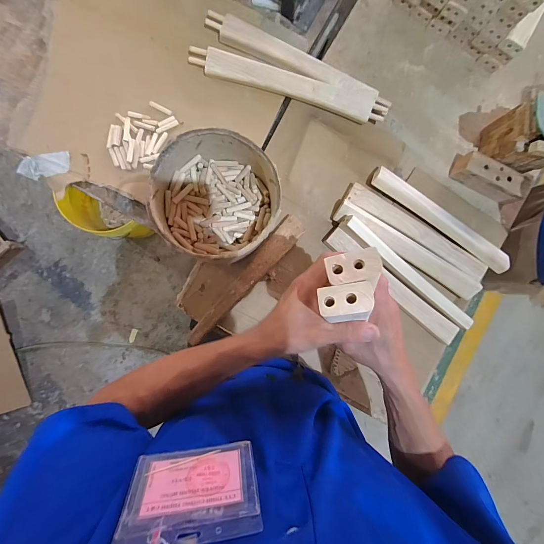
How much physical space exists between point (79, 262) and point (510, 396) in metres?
2.161

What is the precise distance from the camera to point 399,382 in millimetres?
375

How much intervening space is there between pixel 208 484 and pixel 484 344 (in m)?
1.607

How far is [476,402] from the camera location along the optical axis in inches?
58.32

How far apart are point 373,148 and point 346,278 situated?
520 mm

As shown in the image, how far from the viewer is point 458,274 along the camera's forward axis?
0.675 meters

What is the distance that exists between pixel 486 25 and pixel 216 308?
32.51 inches

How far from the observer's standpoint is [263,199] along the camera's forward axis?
1.875 feet

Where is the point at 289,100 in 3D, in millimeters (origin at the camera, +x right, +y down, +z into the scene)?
(39, -381, 659)

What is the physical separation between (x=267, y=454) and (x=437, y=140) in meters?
0.757

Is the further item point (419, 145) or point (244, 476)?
point (419, 145)

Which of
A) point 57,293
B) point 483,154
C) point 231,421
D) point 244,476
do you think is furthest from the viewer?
point 57,293

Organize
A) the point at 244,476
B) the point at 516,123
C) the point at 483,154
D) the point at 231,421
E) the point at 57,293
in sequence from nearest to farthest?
the point at 244,476
the point at 231,421
the point at 516,123
the point at 483,154
the point at 57,293

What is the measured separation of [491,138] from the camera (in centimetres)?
66.2

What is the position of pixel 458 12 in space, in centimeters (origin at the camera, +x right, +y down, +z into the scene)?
(39.2, -54.6, 62.6)

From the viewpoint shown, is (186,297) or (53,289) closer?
(186,297)

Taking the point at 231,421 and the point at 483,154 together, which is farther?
the point at 483,154

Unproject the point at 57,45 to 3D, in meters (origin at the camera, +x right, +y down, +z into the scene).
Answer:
(-0.443, -0.466, 0.612)

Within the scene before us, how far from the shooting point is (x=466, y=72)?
2.328 feet

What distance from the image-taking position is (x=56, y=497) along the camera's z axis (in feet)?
0.809

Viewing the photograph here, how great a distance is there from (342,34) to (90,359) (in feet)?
4.999

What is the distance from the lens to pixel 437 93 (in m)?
0.702

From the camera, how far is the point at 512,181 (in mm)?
646
